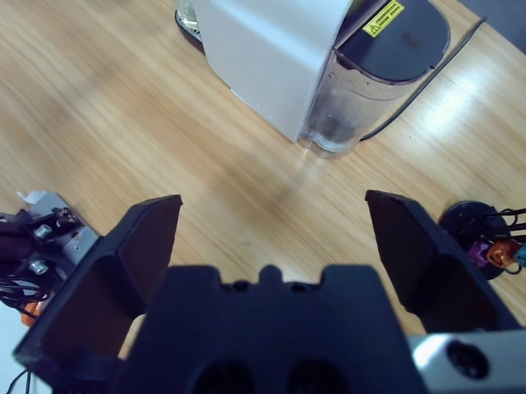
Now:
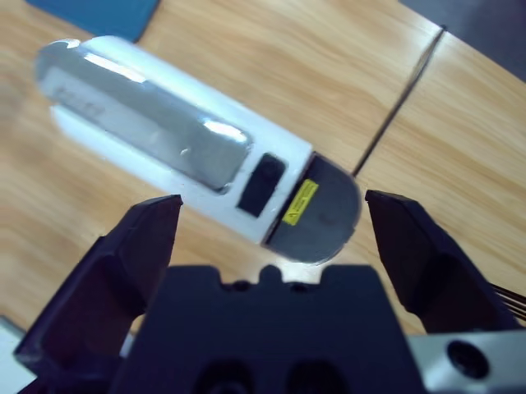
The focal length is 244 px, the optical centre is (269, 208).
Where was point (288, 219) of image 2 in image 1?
[370, 32]
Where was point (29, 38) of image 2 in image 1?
out of view
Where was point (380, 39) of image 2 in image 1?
hidden
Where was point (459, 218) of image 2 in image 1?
[504, 183]
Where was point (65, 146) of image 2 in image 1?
[106, 26]
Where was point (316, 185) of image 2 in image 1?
[405, 10]
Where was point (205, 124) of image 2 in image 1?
out of view
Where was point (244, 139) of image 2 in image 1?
out of view
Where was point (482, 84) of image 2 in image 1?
[516, 69]
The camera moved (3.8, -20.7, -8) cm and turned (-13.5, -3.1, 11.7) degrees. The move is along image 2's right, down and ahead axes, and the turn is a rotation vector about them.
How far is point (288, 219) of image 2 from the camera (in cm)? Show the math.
Same point in image 1: (370, 32)
Lens distortion: small
With the camera's turn undone = (370, 32) rotated by (13.5, 3.1, -11.7) degrees = (359, -108)
Disparity in y = -108 − 219 = -327 px
Pixels from centre = -108 − 208 = -316 px
Depth = (focal length × move down − pixels from centre × move ahead) ÷ disparity = (244 × (-20.7) − (-316) × (-8)) ÷ (-327) = (-5050.8 − 2528) ÷ (-327) = -7578.8 ÷ (-327) = 23.2 cm
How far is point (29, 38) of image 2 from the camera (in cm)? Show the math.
Same point in image 1: out of view, so can't triangulate
Depth by eye ≈ 38.4 cm
